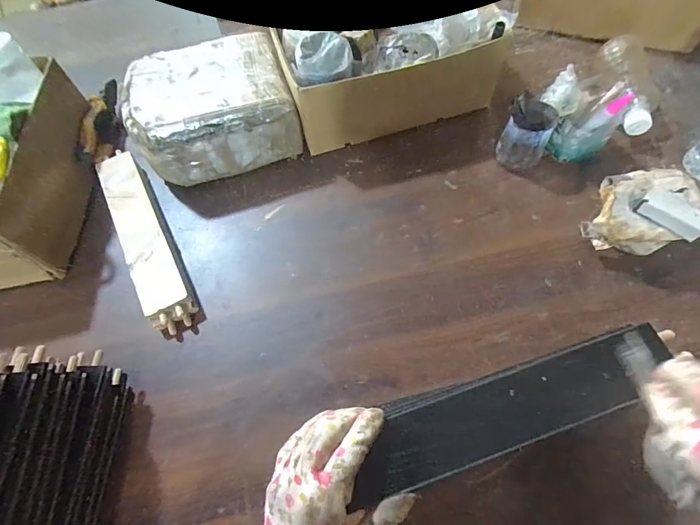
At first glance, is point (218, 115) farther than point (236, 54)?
No

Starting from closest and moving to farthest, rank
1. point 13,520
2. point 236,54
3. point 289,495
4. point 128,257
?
point 289,495 < point 13,520 < point 128,257 < point 236,54

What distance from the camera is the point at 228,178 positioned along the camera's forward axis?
58.2cm

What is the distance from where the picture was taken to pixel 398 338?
1.517ft

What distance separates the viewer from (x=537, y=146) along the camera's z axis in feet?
1.702

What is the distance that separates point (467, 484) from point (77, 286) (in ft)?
1.834

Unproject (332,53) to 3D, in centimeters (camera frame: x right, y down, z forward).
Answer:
(-2.2, -27.1, 49.6)

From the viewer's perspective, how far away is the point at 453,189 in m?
0.558

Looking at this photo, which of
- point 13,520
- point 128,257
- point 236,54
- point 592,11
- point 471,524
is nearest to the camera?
point 13,520

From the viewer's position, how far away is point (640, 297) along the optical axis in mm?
469

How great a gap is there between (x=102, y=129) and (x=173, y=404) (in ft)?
1.440

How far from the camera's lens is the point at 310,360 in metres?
0.459

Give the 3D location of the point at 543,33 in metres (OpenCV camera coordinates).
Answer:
(0.350, -0.414, 0.692)

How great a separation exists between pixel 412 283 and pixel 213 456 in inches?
11.99

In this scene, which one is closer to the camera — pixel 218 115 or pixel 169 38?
pixel 218 115

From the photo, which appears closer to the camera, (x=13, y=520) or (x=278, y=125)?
(x=13, y=520)

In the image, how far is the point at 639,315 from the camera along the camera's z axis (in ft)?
1.499

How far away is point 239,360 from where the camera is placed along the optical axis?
0.467 metres

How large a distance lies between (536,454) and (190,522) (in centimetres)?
35.9

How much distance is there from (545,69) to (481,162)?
0.768 ft

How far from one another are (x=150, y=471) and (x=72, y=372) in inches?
5.21

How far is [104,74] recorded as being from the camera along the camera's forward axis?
62.8cm

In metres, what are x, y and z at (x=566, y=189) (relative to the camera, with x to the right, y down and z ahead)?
(0.308, -0.103, 0.544)
